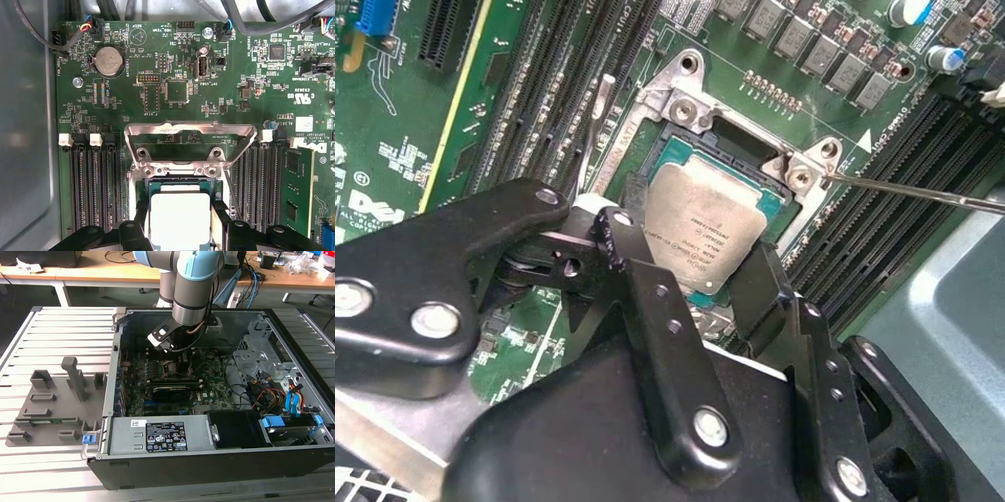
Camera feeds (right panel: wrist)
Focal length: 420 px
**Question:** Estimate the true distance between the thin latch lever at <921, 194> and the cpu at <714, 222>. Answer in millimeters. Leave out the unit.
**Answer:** 64

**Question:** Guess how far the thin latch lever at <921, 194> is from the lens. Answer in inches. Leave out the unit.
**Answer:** 4.2

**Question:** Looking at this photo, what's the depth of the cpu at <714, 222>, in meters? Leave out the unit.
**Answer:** 0.147

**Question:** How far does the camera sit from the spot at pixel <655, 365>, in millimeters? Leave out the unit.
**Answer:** 68

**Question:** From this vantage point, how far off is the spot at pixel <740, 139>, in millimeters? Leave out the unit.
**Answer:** 140

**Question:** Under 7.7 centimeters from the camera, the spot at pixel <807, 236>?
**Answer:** no

